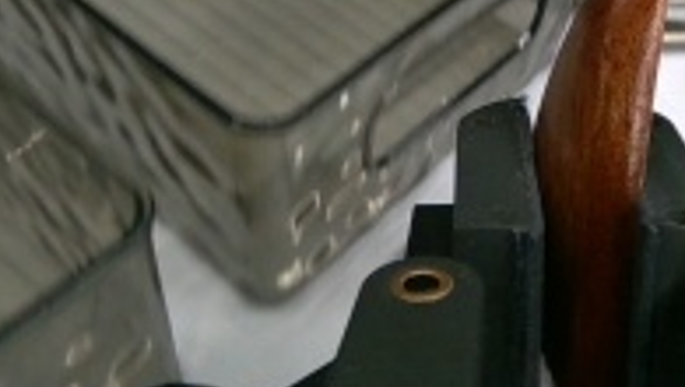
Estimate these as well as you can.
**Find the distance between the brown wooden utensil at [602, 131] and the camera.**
roughly 7.9 cm

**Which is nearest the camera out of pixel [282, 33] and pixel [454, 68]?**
pixel [454, 68]

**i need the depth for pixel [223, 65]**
roughly 27.2 cm

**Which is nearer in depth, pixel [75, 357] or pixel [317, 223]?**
pixel [75, 357]

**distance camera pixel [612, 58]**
roughly 7.9 cm

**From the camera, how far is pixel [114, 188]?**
roughly 15.1 cm

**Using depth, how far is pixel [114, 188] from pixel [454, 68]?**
roughly 12.2 cm

